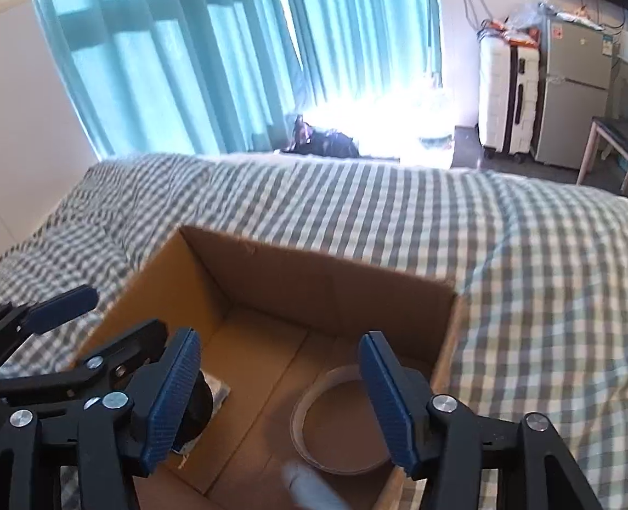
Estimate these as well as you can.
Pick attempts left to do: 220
Operator: For this photo, is the point at pixel column 320, row 489 or pixel column 299, row 183 closer to the camera?
Robot: The point at pixel column 320, row 489.
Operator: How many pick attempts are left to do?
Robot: There are 220 pick attempts left to do.
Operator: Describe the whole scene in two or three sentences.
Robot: An open cardboard box holding a ring-shaped object and a few other items sits on checkered fabric, with black and blue gripper fingers reaching over it. Behind it are blue-green curtains with bright light near the floor, a white suitcase and a grey refrigerator.
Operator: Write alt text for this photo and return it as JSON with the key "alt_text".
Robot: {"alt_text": "Robot gripper fingers over an open cardboard box on a checkered cloth, with curtains and a suitcase in the background"}
Operator: I'd like the distance from the camera to pixel column 476, row 223. [centimeters]
Robot: Roughly 30.2 centimeters.
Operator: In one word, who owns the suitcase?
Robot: Unknown
